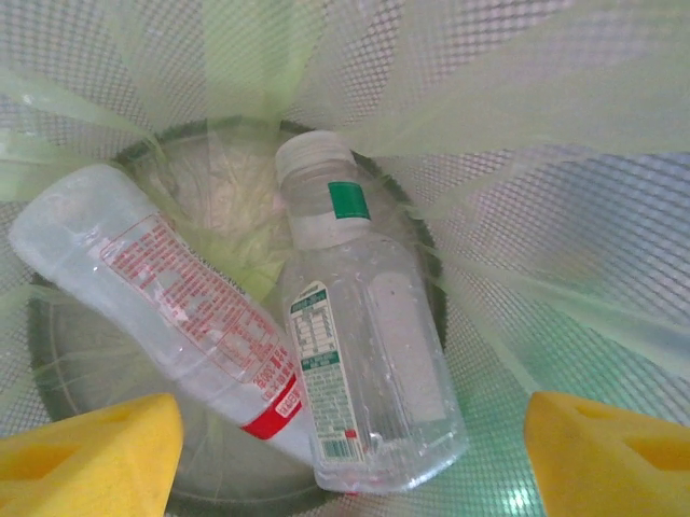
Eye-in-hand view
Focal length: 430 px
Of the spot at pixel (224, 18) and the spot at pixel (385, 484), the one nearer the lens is the spot at pixel (224, 18).
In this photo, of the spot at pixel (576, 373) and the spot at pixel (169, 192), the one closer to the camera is the spot at pixel (576, 373).
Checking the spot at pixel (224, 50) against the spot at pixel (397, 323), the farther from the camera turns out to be the spot at pixel (397, 323).
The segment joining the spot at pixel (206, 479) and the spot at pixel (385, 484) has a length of 12.8 cm.
